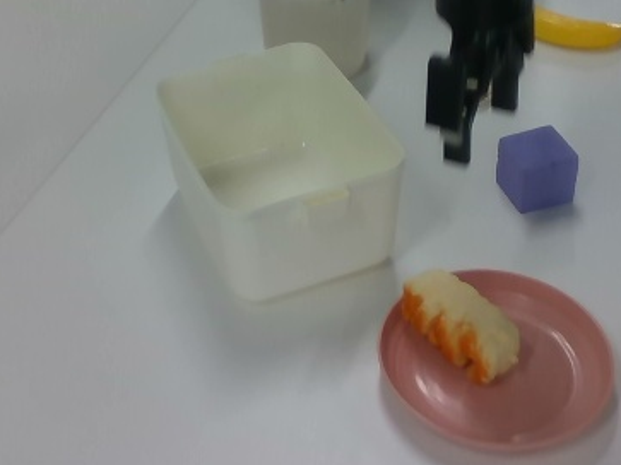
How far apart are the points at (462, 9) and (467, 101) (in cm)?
7.5
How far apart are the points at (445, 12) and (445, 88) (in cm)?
5.8
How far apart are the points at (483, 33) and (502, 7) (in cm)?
2.9
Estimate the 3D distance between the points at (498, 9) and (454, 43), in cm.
4.5
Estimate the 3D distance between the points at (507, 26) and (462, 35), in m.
0.033
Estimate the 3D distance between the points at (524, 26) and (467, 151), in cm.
12.3
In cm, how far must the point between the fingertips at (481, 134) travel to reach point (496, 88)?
4.8
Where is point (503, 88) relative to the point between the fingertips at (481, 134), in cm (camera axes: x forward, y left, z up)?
1.8, -2.3, 3.9
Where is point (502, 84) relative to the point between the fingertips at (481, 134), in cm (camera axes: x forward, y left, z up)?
1.7, -2.1, 4.2
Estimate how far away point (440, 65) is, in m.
0.780
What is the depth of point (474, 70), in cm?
80.6
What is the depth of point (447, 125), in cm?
79.6
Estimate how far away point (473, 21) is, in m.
0.782
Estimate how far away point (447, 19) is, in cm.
79.6
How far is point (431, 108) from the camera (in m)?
0.797
